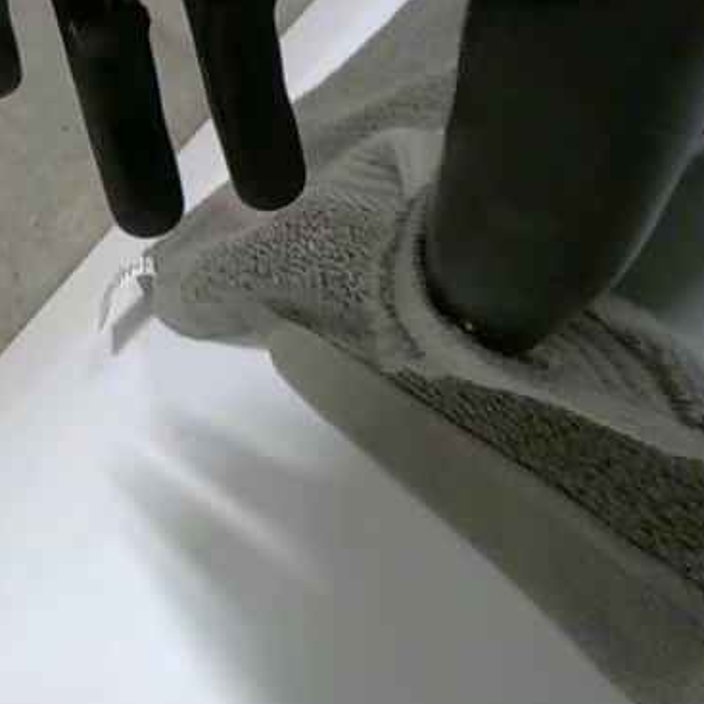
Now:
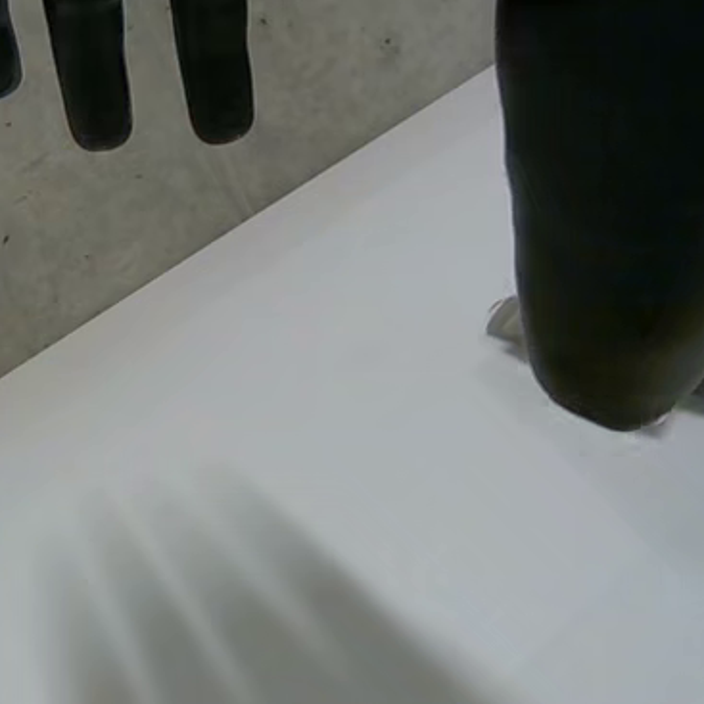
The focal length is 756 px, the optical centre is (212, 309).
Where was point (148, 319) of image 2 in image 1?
[116, 266]
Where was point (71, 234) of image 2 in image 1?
[14, 206]
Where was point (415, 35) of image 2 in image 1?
out of view
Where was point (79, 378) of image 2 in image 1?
[63, 344]
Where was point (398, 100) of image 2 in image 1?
out of view
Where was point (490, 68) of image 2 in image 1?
out of view
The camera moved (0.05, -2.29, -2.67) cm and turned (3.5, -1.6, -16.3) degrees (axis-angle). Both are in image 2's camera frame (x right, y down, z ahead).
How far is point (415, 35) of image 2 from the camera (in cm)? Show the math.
In image 1: out of view, so can't triangulate
Depth ≈ 76.0 cm
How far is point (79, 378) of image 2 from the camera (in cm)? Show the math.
In image 1: (63, 344)
Lens distortion: small
Without the rotation = (63, 344) rotated by (-3.5, 1.6, 16.3) degrees = (74, 349)
Parallax in y = 349 - 378 = -29 px
Pixels from centre = 349 - 309 = 40 px
Depth = (focal length · move down - pixels from centre · move ahead) / parallax = (756 · (-2.29) - 40 · (-2.67)) / (-29) = (-1731.24 - (-106.8)) / (-29) = -1624.44 / (-29) = 56.0 cm
